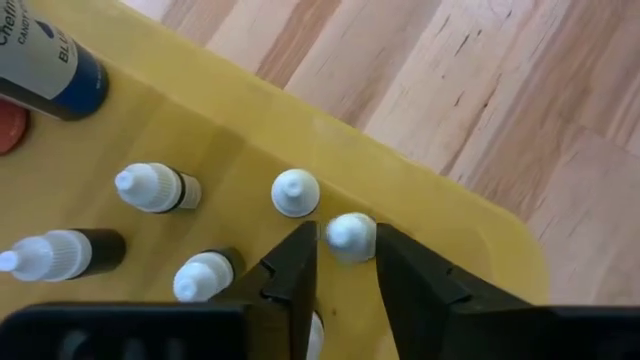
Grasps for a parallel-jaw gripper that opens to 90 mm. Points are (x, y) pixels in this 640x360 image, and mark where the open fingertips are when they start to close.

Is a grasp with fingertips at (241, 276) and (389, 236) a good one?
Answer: No

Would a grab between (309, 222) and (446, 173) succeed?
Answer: No

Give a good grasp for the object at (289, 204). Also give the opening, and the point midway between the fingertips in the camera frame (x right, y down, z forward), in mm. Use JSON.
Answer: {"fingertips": [[253, 216], [342, 185]], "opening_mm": 39, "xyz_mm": [-10, 7, 135]}

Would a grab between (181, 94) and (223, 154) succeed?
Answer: No

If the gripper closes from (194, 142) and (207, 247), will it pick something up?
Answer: No

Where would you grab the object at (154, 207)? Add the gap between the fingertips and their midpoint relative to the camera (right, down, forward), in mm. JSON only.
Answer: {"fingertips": [[130, 224], [214, 162]], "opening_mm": 41, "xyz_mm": [-61, 4, 131]}

